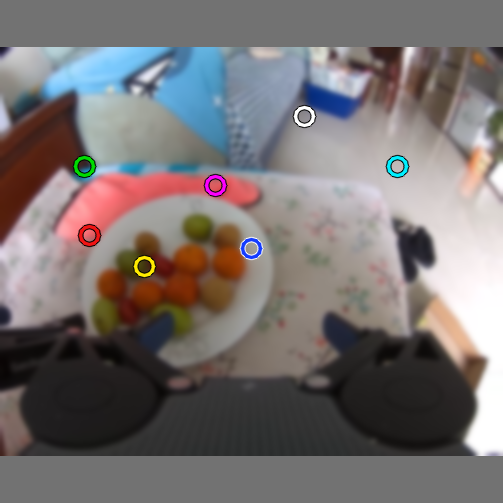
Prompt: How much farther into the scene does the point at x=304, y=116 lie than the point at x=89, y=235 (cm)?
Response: 104.9 cm

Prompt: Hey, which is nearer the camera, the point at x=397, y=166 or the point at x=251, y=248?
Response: the point at x=251, y=248

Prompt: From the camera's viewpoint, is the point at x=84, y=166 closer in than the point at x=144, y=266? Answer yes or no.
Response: no

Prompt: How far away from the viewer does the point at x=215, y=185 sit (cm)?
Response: 28.9 cm

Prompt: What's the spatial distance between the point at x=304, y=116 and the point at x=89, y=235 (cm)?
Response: 150.4 cm

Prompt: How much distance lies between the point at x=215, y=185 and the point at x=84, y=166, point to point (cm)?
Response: 35.1 cm

